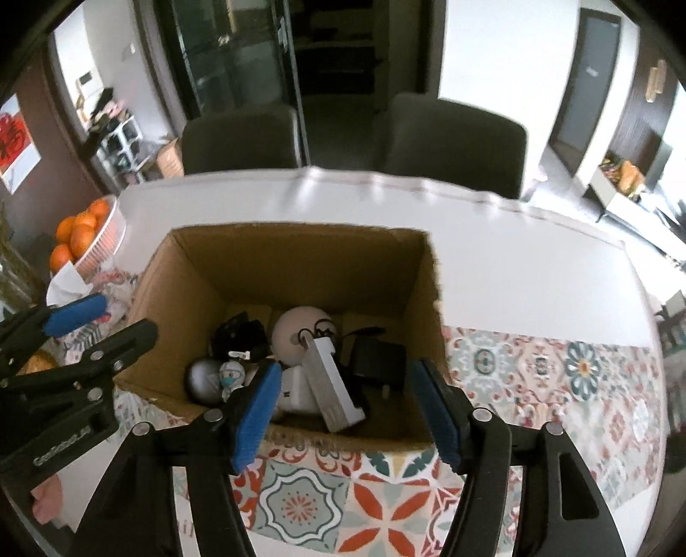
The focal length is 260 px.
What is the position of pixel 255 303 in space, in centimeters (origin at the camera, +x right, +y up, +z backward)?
(-11.4, -1.1, -31.7)

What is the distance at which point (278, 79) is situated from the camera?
101.8 cm

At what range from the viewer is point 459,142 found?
0.516 meters

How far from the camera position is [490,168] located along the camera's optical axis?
528 millimetres

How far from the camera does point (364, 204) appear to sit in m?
0.429

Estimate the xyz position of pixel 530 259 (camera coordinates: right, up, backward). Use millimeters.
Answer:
(303, 59, -359)

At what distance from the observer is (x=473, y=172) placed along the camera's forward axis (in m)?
0.548

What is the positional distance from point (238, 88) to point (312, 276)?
1.530 m

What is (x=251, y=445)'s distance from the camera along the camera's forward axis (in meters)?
0.072

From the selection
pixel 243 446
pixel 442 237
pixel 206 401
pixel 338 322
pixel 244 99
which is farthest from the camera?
pixel 244 99

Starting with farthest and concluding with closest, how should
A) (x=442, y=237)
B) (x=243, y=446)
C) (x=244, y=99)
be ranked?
1. (x=244, y=99)
2. (x=442, y=237)
3. (x=243, y=446)

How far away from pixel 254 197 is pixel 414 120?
414 mm

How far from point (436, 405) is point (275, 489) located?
24.3 centimetres

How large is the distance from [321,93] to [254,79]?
72.17 inches

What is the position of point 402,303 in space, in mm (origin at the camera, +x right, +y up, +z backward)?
(58, -8, -271)

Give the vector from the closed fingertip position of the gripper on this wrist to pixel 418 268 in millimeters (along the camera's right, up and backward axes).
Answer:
(60, 59, -88)

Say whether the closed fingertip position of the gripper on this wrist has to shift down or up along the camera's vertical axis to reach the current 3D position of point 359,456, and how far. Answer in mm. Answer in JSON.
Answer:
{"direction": "down", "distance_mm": 132}

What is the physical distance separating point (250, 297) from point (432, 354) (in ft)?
0.743

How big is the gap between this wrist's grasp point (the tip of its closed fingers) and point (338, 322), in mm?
175

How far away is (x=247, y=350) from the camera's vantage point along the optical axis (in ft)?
0.897

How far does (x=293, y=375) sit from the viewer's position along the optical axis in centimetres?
23.4

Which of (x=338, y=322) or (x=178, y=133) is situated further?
(x=178, y=133)

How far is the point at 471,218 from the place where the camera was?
407 mm

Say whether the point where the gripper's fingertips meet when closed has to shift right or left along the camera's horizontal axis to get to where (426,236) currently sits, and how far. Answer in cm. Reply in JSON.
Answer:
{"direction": "right", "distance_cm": 5.6}

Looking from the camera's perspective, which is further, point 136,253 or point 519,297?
point 136,253

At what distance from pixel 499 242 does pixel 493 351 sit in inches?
7.60

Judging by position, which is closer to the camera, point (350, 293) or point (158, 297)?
point (158, 297)
